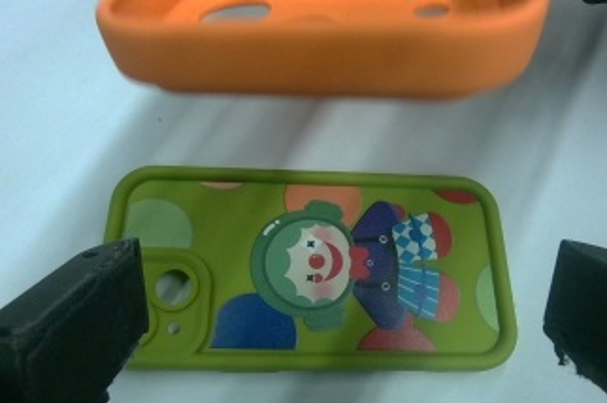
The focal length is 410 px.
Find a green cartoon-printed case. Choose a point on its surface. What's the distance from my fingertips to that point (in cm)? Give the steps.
Where the fingertips would meet: pixel (346, 249), depth ≈ 11.2 cm
Green cartoon-printed case: pixel (319, 270), depth ≈ 15.1 cm
Forward = object depth - fingertip depth = 15.1 - 11.2 = 3.9 cm
Right of the fingertips ≈ -0.6 cm
Down from the fingertips ≈ 1.0 cm
Total distance = √(forward² + right² + down²) = √(3.9² + (-0.6)² + 1.0²) = 4.1 cm
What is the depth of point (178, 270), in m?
0.147
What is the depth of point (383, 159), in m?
0.182
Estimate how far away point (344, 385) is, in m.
0.148
